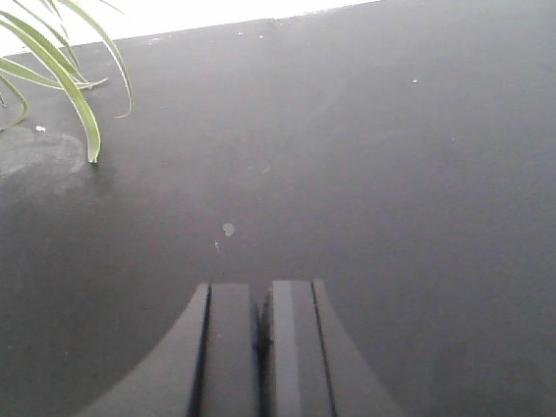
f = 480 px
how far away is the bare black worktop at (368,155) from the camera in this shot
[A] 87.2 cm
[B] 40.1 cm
B
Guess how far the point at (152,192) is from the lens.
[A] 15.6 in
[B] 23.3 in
A
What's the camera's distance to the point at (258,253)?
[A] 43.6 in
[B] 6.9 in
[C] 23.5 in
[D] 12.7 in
D
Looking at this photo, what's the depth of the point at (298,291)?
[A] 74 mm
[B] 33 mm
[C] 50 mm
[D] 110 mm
D
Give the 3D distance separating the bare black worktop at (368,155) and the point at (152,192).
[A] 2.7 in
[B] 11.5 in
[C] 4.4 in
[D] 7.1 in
D
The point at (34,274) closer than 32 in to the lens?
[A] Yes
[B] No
A
